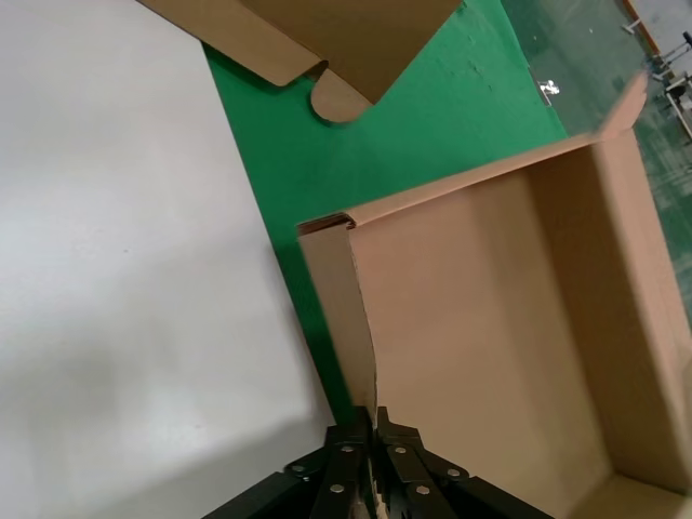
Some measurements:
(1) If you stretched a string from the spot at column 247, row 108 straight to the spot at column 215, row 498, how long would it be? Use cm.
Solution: around 18.4 cm
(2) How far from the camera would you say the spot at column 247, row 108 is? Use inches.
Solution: around 8.9 in
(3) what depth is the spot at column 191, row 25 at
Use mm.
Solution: around 223 mm
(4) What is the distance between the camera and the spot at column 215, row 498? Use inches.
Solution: around 5.9 in
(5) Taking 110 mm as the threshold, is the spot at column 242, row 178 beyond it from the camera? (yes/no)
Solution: yes
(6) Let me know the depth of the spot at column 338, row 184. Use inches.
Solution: around 9.6 in
